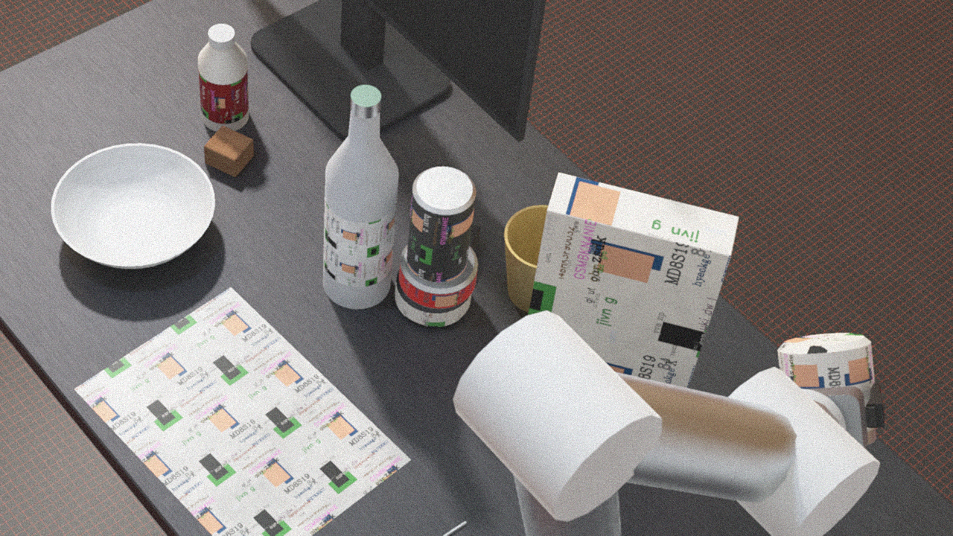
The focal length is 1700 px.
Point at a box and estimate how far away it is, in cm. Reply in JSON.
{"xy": [633, 275], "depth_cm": 166.5}
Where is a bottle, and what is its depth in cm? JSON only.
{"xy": [223, 80], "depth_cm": 196.5}
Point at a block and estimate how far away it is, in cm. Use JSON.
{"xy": [228, 151], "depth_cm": 197.5}
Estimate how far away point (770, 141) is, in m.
3.018
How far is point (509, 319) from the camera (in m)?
1.897
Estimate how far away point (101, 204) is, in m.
1.941
